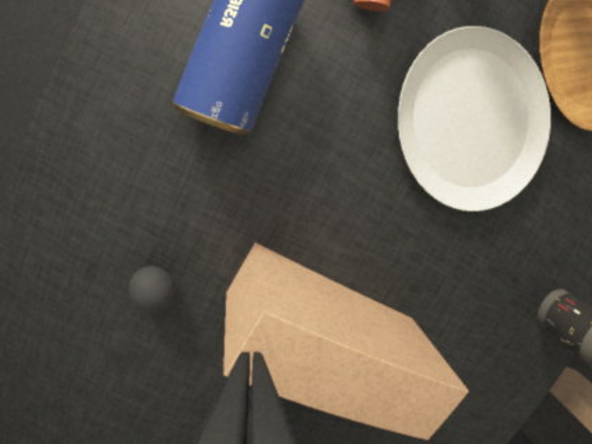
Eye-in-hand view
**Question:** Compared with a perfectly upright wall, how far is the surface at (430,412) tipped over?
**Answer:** around 90°

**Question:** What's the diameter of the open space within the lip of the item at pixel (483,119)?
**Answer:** around 17.7 cm

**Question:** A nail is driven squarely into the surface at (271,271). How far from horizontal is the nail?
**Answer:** around 0°

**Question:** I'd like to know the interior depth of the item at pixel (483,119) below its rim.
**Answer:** around 1.3 cm

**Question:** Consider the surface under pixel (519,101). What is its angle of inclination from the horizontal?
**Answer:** around 1°

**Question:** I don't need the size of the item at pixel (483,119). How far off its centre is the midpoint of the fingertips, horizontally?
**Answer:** around 23.5 cm

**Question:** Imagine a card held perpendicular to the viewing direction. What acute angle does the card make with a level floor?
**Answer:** around 18°

